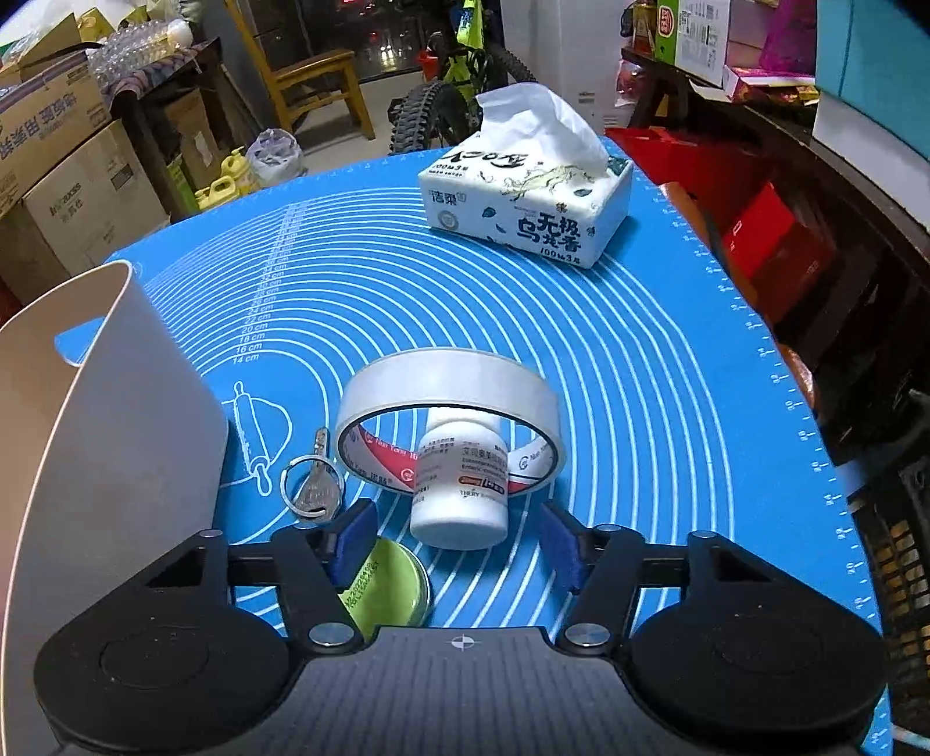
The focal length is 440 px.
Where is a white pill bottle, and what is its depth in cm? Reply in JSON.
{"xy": [459, 489], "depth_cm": 15.4}
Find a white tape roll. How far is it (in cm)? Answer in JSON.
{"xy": [447, 373], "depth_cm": 13.4}
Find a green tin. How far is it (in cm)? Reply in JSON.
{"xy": [389, 588], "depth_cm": 15.8}
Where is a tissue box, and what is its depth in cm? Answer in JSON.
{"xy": [523, 204], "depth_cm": 25.3}
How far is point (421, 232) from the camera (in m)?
0.319
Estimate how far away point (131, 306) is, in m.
0.136
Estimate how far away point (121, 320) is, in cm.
13.0
